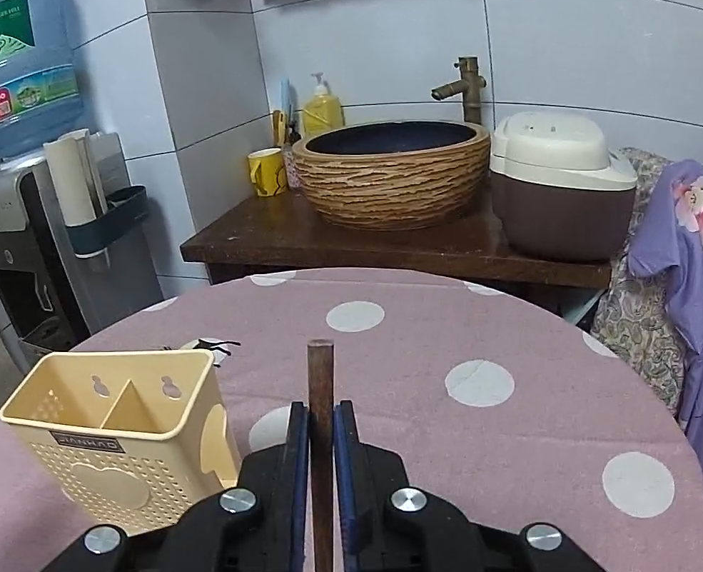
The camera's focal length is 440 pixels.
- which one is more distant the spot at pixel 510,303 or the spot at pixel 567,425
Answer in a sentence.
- The spot at pixel 510,303 sits farther back.
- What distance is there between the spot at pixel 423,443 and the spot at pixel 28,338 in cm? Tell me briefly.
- ~101.3 cm
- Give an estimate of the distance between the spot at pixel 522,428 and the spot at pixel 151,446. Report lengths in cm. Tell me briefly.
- Close to 30.7 cm.
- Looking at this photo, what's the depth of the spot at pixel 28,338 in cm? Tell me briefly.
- 87.9 cm, roughly.
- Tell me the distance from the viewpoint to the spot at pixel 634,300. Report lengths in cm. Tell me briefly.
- About 58.8 cm from the camera.
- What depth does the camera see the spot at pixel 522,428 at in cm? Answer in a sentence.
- The depth is 35.9 cm.
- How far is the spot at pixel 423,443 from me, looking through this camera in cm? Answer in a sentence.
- It's about 36.2 cm away.
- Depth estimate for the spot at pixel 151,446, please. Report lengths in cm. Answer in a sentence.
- The spot at pixel 151,446 sits about 19.5 cm away.
